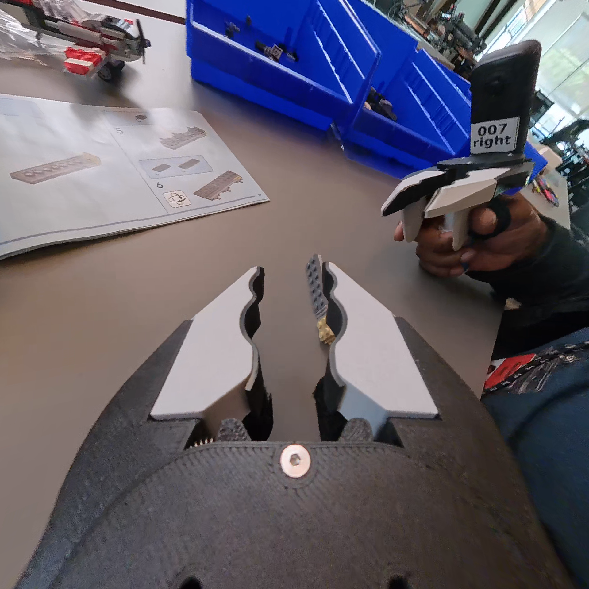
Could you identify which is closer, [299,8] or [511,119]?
[511,119]

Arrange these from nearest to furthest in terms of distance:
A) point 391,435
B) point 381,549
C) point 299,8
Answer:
point 381,549
point 391,435
point 299,8

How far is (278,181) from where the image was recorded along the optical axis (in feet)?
0.863

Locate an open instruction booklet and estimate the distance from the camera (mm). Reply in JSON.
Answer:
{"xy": [111, 178], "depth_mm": 178}

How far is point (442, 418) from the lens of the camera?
62mm

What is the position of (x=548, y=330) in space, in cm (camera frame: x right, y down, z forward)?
(30.9, 4.4, 30.1)

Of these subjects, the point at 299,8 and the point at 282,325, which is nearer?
the point at 282,325

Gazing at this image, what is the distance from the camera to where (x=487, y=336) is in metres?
0.294

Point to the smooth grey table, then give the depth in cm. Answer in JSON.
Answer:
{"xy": [95, 318], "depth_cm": 13.5}

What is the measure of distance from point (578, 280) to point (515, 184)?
179mm

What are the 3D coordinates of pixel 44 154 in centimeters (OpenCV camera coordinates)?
(-16.4, -9.2, 16.2)

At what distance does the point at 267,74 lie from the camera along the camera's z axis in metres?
0.279

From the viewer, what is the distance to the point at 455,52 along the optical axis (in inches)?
134.24

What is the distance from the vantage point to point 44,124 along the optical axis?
0.173 metres

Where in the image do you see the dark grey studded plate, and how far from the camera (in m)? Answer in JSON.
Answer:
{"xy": [315, 286], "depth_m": 0.210}

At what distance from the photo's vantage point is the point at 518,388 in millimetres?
226

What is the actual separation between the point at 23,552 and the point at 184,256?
0.150 meters

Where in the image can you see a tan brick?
(325,333)

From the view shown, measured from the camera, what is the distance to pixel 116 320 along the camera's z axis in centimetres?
13.9

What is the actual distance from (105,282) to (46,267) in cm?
2.9

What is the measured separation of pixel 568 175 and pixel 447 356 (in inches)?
224.43
